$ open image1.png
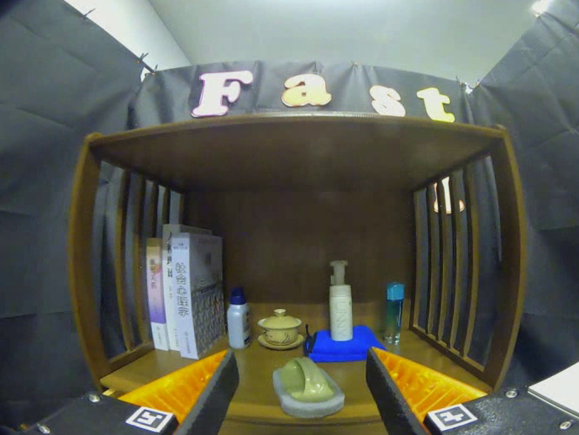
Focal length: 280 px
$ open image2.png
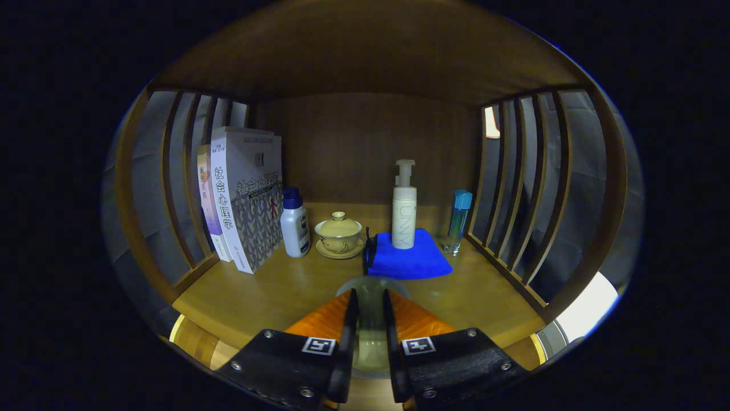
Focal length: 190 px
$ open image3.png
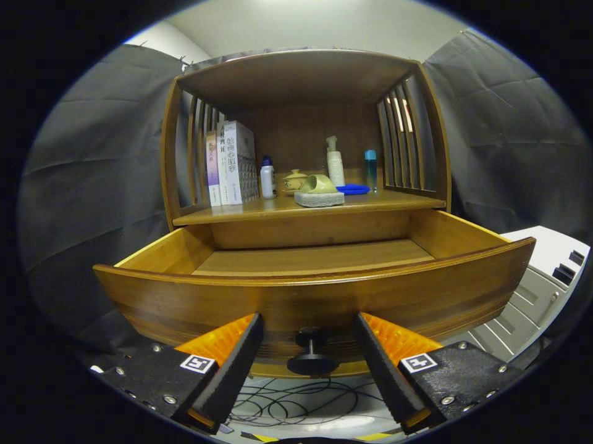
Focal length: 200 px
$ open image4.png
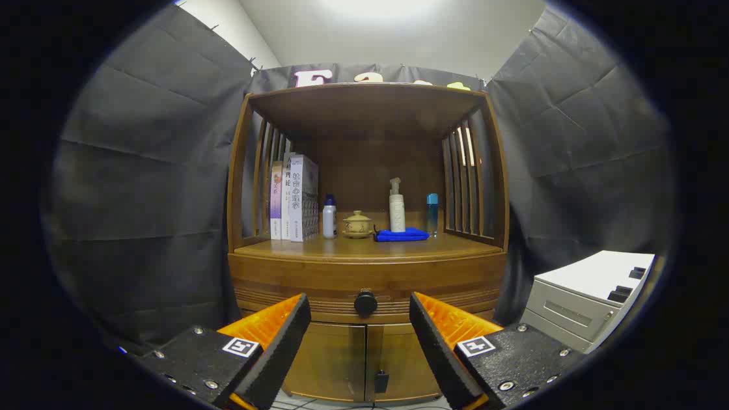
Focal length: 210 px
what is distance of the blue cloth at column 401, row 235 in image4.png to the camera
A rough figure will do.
0.53 m
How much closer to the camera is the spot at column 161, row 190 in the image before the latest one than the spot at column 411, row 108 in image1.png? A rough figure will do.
0.36 m
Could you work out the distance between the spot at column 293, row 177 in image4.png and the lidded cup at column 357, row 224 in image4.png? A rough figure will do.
0.22 m
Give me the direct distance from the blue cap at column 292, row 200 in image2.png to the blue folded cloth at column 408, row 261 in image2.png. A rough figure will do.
0.22 m
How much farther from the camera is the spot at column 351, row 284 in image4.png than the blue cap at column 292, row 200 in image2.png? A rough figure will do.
0.06 m
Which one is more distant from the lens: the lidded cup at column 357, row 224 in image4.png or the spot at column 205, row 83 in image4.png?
the spot at column 205, row 83 in image4.png
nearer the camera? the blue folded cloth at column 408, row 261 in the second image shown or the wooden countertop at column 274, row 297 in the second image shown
the wooden countertop
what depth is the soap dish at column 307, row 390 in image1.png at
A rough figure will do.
0.25 m
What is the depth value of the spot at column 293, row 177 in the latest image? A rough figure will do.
0.52 m
